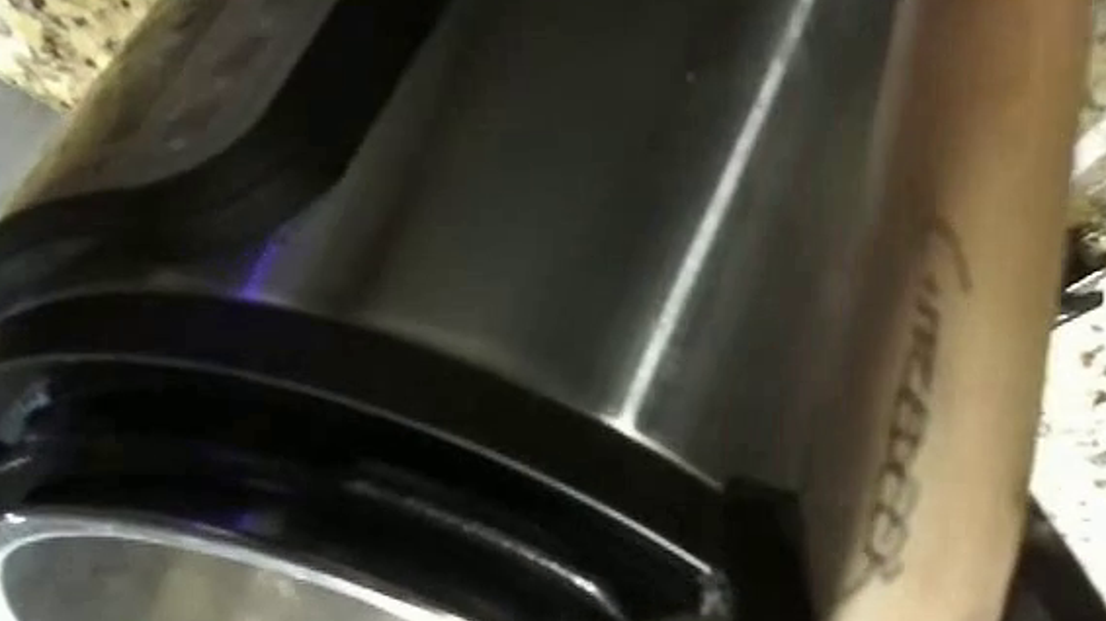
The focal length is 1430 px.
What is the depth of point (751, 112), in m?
0.290
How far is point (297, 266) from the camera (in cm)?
25.4
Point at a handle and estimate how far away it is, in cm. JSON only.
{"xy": [913, 495], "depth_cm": 14.4}
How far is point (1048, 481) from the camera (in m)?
0.521
